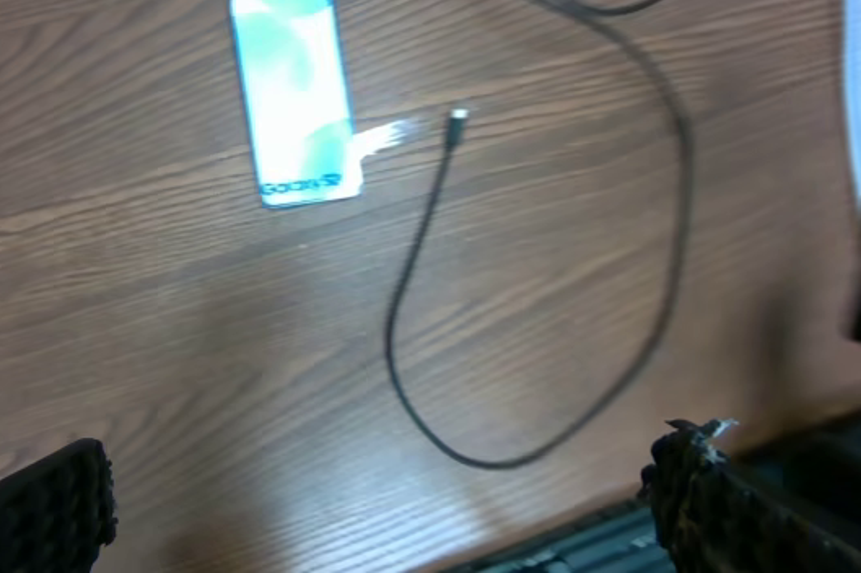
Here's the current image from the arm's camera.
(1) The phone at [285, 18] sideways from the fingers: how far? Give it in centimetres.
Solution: Left: 6.0 cm
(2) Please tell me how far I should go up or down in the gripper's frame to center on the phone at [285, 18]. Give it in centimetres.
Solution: Up: 7.5 cm
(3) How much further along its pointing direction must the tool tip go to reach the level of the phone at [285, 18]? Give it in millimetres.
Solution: 360 mm
